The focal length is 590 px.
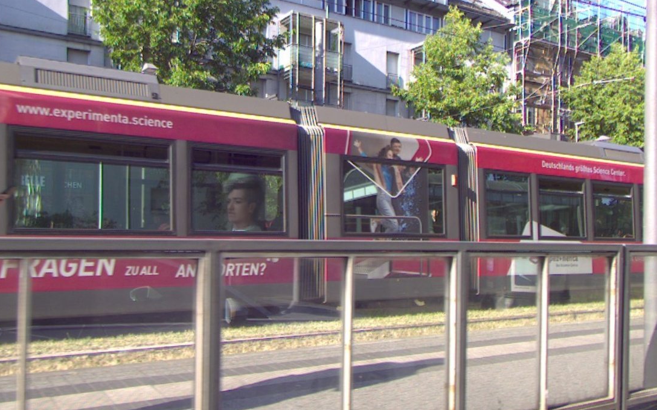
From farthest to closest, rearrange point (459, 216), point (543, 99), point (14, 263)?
point (543, 99), point (459, 216), point (14, 263)

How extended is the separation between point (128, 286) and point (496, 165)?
749 cm

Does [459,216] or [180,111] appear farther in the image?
[459,216]

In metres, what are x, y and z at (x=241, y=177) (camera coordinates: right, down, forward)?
(-1.67, -0.51, 11.30)

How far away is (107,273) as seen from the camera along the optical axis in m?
7.32

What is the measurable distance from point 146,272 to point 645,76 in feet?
19.3

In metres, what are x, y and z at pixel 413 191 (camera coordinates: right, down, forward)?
(1.44, -0.22, 10.50)

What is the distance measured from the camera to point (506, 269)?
11813 mm

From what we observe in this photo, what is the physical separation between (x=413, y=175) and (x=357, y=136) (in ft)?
4.47

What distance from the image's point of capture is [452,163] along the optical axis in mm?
10986

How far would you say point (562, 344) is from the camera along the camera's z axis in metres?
5.26

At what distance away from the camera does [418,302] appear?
11.5 m

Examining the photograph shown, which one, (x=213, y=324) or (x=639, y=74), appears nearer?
(x=639, y=74)

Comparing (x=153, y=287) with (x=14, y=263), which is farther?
(x=153, y=287)

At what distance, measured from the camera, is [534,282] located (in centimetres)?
296

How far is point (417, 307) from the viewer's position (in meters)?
10.5

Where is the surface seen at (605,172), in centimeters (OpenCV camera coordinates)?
(606, -68, 1393)

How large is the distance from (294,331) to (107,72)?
4.13 m

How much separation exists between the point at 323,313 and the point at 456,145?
402cm

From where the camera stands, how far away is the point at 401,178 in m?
10.3

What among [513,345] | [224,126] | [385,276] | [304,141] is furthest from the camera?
[385,276]

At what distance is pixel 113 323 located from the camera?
7.92 metres

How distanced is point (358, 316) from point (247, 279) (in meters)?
1.97
